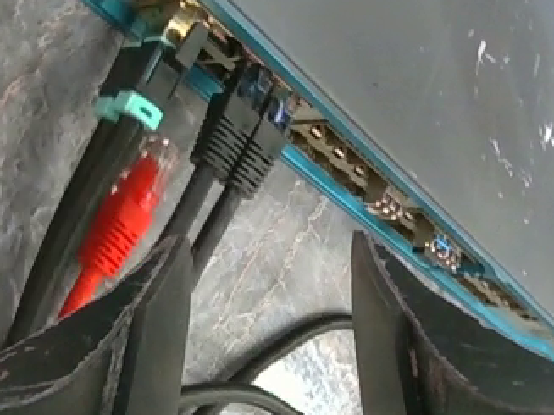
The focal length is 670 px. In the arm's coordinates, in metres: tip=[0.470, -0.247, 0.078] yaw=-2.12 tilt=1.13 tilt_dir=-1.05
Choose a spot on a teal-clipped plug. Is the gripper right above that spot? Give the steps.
Teal-clipped plug: at (132, 109)
Where the gripper would land: (129, 238)
Gap right in the picture: about -0.014 m
Gap up in the picture: about 0.034 m
Picture right, in the arm's axes = (cos(yaw), sin(yaw)) = (cos(-2.12), sin(-2.12)) = (-0.522, -0.853)
Picture up, in the arm's axes = (-sin(yaw), cos(yaw)) = (0.853, -0.522)
Move = gap right * picture right + gap up * picture up = -0.014 * (-0.522, -0.853) + 0.034 * (0.853, -0.522) = (0.036, -0.006) m
Target = tip + move = (0.470, -0.247) + (0.036, -0.006) = (0.506, -0.253) m
Distance to move = sqrt(0.036^2 + (-0.006)^2) = 0.036 m
Lined up (within 0.02 m)? 0.036 >= 0.02, so no
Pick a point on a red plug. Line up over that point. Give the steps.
Red plug: at (119, 229)
Where the gripper would land: (129, 238)
Gap right in the picture: about -0.003 m
Gap up in the picture: about 0.003 m
Picture right, in the arm's axes = (cos(yaw), sin(yaw)) = (cos(-2.12), sin(-2.12)) = (-0.522, -0.853)
Picture up, in the arm's axes = (-sin(yaw), cos(yaw)) = (0.853, -0.522)
Move = gap right * picture right + gap up * picture up = -0.003 * (-0.522, -0.853) + 0.003 * (0.853, -0.522) = (0.004, 0.001) m
Target = tip + move = (0.470, -0.247) + (0.004, 0.001) = (0.474, -0.246) m
Distance to move = sqrt(0.004^2 + 0.001^2) = 0.004 m
Lined up before the move (within 0.02 m)? 0.004 < 0.02, so yes
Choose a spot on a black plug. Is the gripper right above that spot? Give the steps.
Black plug: at (243, 134)
Where the gripper would land: (129, 238)
Gap right in the picture: about 0.024 m
Gap up in the picture: about 0.030 m
Picture right, in the arm's axes = (cos(yaw), sin(yaw)) = (cos(-2.12), sin(-2.12)) = (-0.522, -0.853)
Picture up, in the arm's axes = (-sin(yaw), cos(yaw)) = (0.853, -0.522)
Move = gap right * picture right + gap up * picture up = 0.024 * (-0.522, -0.853) + 0.030 * (0.853, -0.522) = (0.013, -0.036) m
Target = tip + move = (0.470, -0.247) + (0.013, -0.036) = (0.483, -0.283) m
Distance to move = sqrt(0.013^2 + (-0.036)^2) = 0.038 m
Lined up (within 0.02 m)? 0.038 >= 0.02, so no
